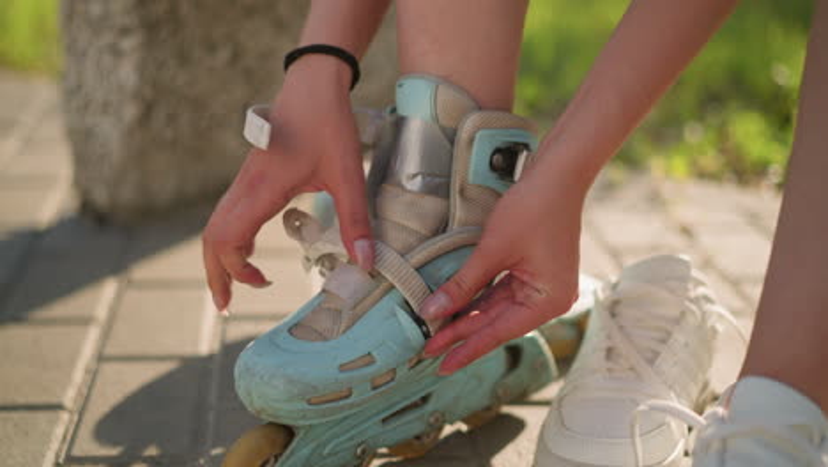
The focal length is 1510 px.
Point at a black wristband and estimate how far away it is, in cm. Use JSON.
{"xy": [326, 52], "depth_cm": 118.0}
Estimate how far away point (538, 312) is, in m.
1.100
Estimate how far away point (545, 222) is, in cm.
107.2
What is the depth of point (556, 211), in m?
1.072
